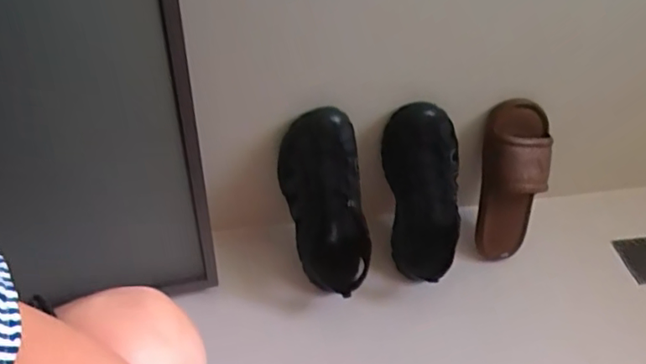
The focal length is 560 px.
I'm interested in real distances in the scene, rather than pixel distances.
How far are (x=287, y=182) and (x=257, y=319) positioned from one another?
22.8 centimetres

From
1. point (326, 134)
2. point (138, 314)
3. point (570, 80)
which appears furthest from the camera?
point (570, 80)

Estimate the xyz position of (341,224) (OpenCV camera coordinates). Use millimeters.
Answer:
(25, 59, 778)

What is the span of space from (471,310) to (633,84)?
69.0 cm

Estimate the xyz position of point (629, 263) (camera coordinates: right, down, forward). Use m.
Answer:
(0.554, 0.148, 1.012)

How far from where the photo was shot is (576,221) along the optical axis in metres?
1.052

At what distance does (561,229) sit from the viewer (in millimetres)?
1033

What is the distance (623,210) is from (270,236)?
0.680 meters

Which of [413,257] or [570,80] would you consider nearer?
[413,257]

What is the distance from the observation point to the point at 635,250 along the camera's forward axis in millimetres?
1021

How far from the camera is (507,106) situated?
33.72 inches

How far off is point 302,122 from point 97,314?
0.533 m

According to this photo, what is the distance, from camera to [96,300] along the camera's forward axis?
1.120 ft

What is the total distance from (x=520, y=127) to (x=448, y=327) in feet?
1.099

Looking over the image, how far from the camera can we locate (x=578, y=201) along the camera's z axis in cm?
107.8

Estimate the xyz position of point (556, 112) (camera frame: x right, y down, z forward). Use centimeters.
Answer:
(50.7, -15.0, 121.6)

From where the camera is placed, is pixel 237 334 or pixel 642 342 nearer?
pixel 237 334

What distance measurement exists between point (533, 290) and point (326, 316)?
0.367m

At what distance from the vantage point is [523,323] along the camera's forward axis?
93.7 cm

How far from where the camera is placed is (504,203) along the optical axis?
89.8 cm

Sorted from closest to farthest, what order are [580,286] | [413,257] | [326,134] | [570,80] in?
[326,134] → [413,257] → [580,286] → [570,80]

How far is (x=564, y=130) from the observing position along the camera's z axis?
4.168 ft

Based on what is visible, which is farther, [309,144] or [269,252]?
[269,252]
